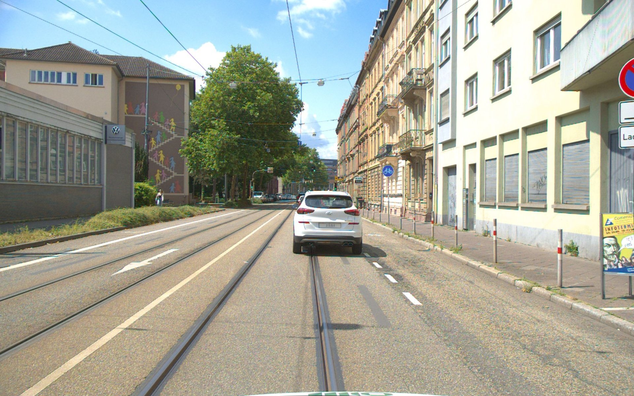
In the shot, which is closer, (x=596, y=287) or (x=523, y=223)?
(x=596, y=287)

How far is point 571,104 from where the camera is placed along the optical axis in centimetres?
1387

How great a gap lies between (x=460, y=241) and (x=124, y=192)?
94.1 ft

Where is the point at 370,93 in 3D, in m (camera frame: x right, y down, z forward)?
(5.05, -10.08, 55.51)

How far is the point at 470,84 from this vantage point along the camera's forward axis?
23.3 m

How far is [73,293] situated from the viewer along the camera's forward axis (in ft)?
26.3

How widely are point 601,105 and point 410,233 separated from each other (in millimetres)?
9576

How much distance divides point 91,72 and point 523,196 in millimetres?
49416

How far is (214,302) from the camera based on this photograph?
7.62 metres

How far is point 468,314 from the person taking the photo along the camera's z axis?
726 cm

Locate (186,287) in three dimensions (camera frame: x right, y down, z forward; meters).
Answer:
(-2.21, 1.45, 8.68)

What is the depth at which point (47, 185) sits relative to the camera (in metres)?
27.1

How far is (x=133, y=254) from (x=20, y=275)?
11.8 ft

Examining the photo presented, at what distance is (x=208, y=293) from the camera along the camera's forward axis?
8164mm

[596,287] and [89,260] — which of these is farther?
[89,260]

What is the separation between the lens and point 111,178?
119 feet

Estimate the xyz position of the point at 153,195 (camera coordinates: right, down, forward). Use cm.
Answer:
(-1370, 9, 4333)

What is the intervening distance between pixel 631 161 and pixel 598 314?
5.74 m

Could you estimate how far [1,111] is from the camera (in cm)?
2305

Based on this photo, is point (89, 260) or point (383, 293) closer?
point (383, 293)

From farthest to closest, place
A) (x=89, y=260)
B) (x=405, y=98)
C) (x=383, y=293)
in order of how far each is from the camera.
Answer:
(x=405, y=98) > (x=89, y=260) > (x=383, y=293)

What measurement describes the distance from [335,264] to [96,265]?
5.10 metres

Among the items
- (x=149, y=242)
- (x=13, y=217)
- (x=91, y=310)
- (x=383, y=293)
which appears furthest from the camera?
(x=13, y=217)
